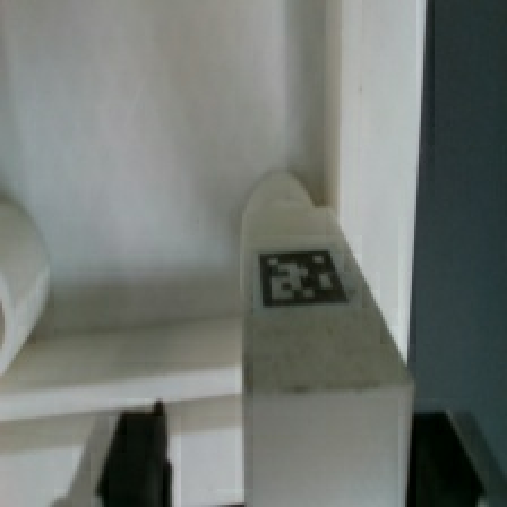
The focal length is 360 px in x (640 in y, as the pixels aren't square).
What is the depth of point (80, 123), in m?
0.144
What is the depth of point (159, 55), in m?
0.140
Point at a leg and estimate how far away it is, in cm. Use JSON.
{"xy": [318, 340], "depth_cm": 7.7}
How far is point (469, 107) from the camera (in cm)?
14.9
